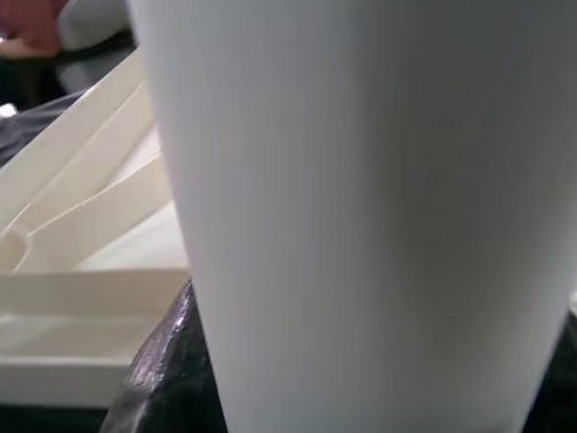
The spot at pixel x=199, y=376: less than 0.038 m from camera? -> No.
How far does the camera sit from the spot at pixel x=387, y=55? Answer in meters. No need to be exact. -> 0.04 m.
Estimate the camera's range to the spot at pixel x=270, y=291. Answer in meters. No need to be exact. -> 0.05 m.
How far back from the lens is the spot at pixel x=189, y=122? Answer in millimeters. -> 50 mm.
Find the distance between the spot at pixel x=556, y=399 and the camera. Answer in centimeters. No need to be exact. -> 6 cm.
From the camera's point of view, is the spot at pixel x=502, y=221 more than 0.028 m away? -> Yes.
